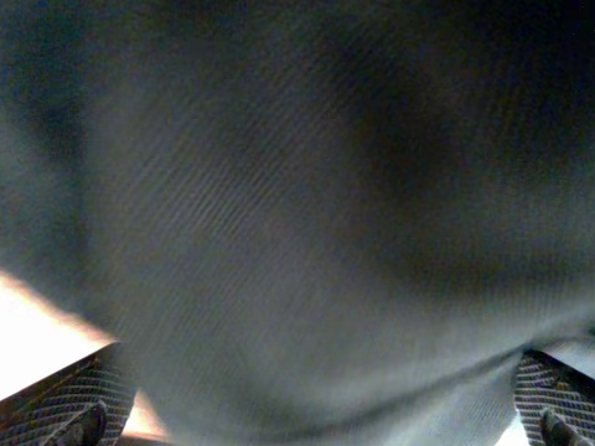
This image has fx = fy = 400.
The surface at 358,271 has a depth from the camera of 8.4cm.
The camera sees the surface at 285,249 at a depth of 8.4cm.
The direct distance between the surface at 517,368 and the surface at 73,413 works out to 10.1cm.
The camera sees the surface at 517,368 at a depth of 10.0cm.
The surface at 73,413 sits 7.6cm from the camera.
